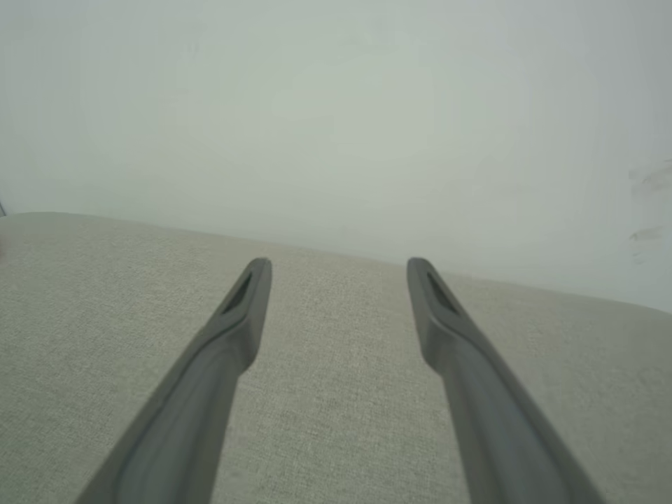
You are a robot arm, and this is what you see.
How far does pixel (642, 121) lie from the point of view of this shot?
461 mm
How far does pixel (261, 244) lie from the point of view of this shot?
500 mm
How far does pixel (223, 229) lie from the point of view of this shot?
741 mm
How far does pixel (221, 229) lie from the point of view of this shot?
739 mm
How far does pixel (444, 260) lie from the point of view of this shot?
646 mm
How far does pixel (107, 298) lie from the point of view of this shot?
362 mm
